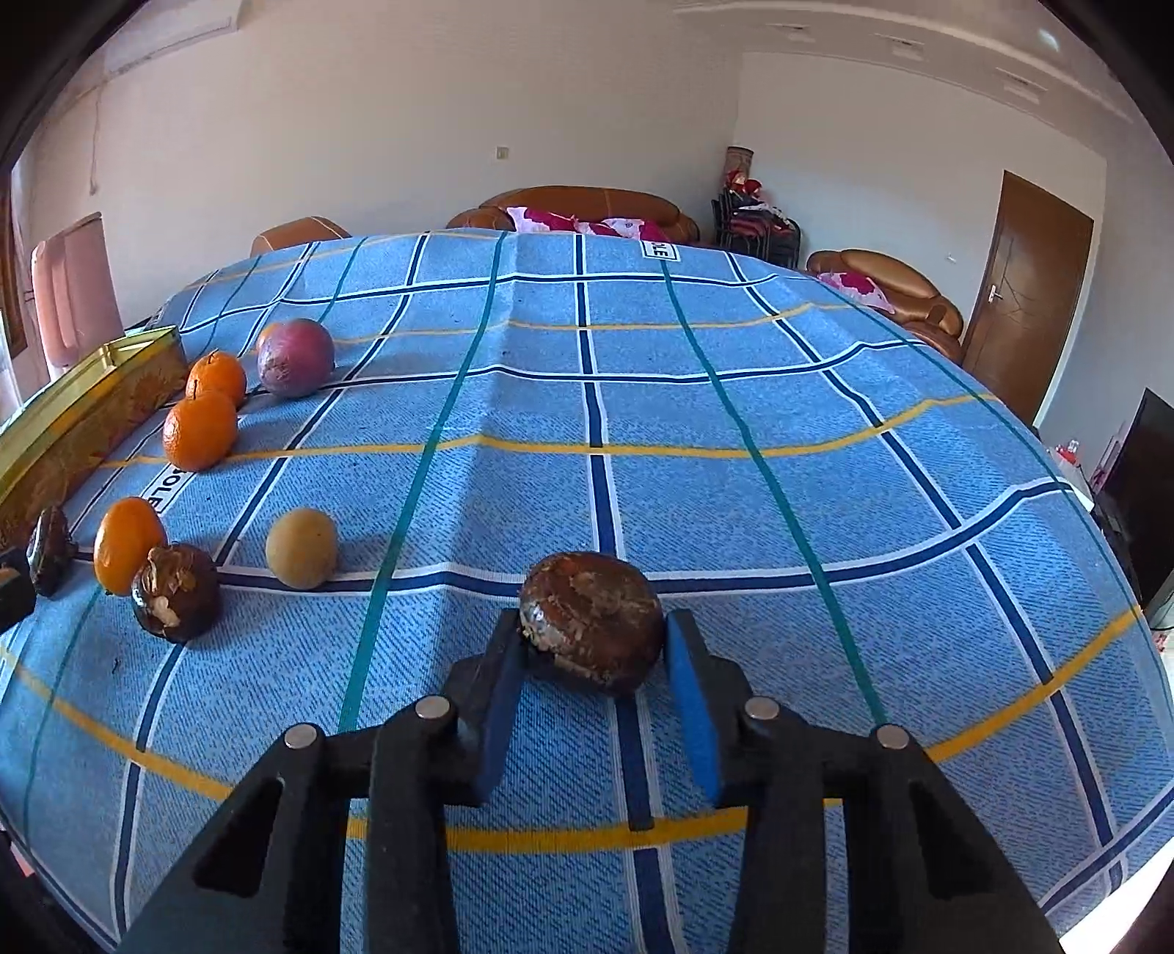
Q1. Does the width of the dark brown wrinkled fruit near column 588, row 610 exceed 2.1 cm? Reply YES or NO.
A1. YES

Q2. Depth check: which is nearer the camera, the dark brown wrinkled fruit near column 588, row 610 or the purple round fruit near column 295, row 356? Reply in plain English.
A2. Between the dark brown wrinkled fruit near column 588, row 610 and the purple round fruit near column 295, row 356, the one more in the foreground is the dark brown wrinkled fruit.

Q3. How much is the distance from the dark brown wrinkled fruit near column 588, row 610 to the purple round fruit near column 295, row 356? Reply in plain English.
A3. The direct distance between the dark brown wrinkled fruit near column 588, row 610 and the purple round fruit near column 295, row 356 works out to 22.1 cm.

